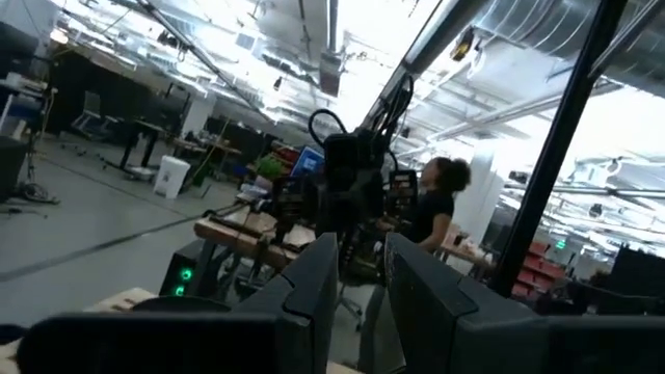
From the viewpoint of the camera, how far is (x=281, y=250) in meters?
1.817

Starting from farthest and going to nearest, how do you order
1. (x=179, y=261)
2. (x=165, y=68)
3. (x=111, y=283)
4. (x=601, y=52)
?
(x=165, y=68), (x=111, y=283), (x=179, y=261), (x=601, y=52)

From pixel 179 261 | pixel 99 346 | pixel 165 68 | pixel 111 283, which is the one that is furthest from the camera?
pixel 165 68

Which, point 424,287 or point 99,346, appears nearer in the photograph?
point 99,346

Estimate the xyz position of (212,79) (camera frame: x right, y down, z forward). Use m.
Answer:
(-2.091, -1.879, 5.709)

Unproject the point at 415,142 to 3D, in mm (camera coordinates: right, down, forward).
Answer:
(1306, -766, 5497)

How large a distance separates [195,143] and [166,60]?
1.449m

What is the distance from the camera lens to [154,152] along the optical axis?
580.6 centimetres

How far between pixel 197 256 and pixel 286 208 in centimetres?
184.5

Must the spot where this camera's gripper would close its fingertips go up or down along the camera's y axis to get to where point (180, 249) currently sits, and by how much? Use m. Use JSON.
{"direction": "down", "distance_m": 0.363}

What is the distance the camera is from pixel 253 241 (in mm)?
1821

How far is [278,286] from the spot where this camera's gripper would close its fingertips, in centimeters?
4.7

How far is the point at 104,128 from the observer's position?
219.08 inches

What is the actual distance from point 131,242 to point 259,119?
3.119 metres

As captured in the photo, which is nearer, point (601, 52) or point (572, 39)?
point (601, 52)

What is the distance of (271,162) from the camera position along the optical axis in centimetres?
268.5

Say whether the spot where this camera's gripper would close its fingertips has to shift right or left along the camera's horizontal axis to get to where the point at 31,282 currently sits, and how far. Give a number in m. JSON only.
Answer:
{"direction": "left", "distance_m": 2.037}

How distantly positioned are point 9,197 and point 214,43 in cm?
349.3

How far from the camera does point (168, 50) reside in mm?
5571

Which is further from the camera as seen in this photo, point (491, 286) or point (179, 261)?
point (179, 261)

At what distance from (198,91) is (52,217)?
125.76 inches

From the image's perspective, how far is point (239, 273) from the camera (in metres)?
2.751

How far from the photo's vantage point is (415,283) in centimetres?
7.5

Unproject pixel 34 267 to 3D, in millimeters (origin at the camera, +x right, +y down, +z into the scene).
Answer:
(-2152, 558, 2384)

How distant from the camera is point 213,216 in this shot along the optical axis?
6.266ft

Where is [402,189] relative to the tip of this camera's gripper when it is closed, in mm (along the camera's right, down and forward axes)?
(77, -19, 326)

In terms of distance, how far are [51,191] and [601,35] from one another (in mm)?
5042
